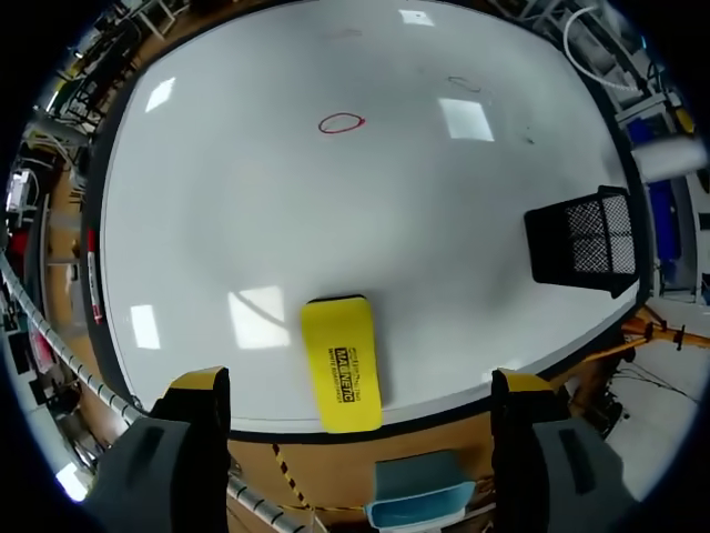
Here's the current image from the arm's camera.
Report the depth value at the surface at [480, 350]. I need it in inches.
7.3 inches.
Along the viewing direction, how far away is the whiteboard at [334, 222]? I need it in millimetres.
179 millimetres.
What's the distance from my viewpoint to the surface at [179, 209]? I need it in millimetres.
173 millimetres.
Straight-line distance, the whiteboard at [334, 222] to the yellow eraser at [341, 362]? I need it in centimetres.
10.4 centimetres.
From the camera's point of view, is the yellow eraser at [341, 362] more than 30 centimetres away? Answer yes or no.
No.
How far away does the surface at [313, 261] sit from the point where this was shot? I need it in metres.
0.179 metres.
